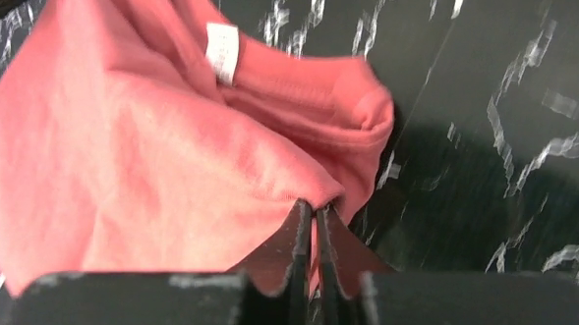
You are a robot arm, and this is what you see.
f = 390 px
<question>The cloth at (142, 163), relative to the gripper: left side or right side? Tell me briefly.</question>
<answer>Left.</answer>
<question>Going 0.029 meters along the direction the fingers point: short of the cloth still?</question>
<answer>yes</answer>
